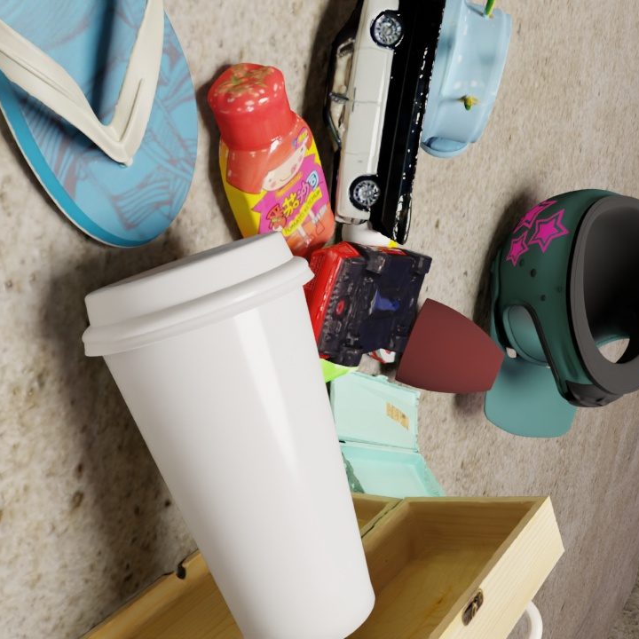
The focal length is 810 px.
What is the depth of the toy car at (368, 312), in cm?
60.5
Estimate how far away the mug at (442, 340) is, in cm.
80.1
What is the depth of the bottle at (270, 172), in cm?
52.8
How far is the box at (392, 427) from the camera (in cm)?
77.1
